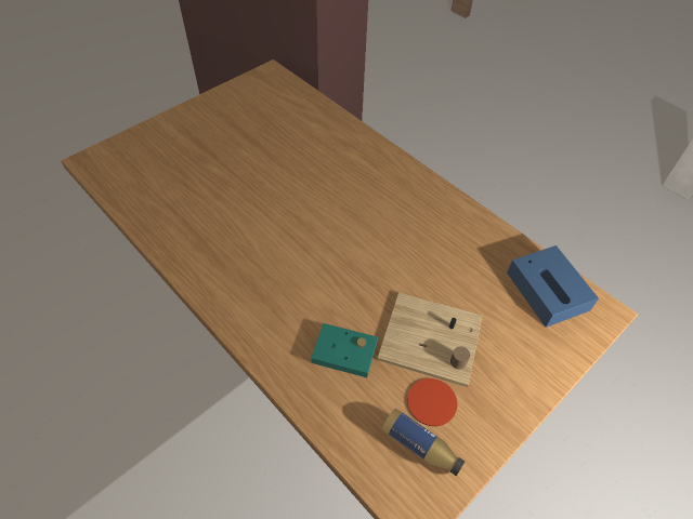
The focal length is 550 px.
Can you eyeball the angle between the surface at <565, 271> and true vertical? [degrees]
About 90 deg
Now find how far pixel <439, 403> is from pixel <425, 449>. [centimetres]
About 11cm
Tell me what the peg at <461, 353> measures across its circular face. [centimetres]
About 3cm
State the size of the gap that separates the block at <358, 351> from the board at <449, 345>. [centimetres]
About 1cm
